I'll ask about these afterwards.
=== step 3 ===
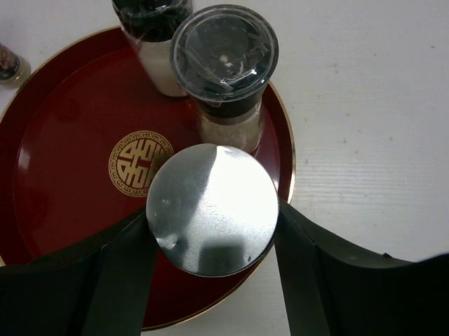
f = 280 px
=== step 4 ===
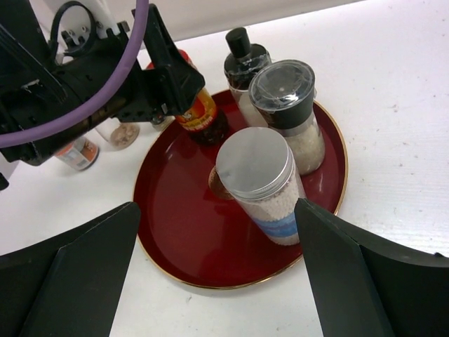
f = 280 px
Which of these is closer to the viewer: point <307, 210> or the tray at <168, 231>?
Point <307, 210>
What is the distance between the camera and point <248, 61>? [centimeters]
Roughly 31.9 cm
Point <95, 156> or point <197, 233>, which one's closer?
Point <197, 233>
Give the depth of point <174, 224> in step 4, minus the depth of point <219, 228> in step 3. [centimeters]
27.1 cm
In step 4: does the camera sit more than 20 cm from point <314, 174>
Yes
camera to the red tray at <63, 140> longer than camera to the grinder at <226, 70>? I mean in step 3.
Yes
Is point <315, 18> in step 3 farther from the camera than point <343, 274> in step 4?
Yes
